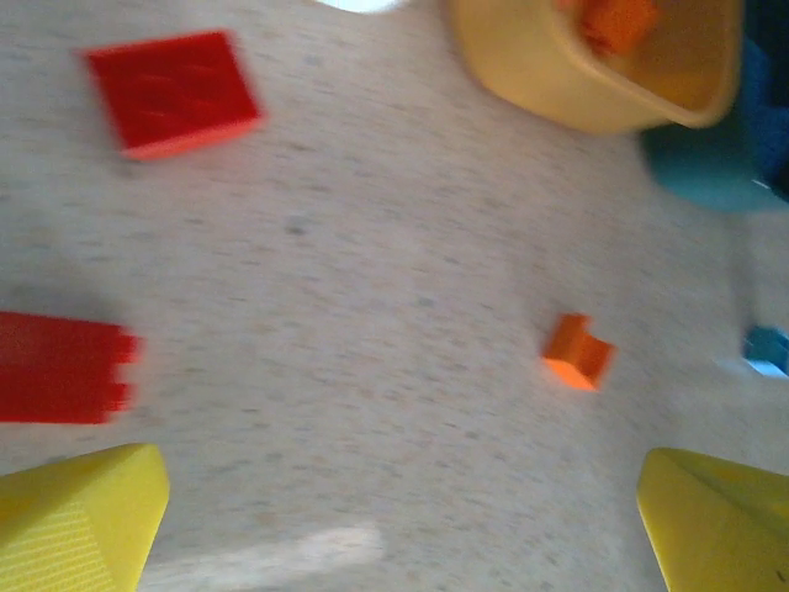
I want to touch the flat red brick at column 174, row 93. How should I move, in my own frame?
Left by 7.4 cm, up by 6.1 cm, forward by 9.8 cm.

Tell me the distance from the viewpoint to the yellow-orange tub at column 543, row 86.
Approximately 22.5 cm.

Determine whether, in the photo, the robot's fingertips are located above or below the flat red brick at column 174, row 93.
Below.

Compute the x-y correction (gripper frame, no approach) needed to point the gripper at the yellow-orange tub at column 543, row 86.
Right by 6.6 cm, up by 5.8 cm.

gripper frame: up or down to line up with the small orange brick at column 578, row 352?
Down.

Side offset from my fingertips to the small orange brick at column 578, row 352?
Right by 9.8 cm.

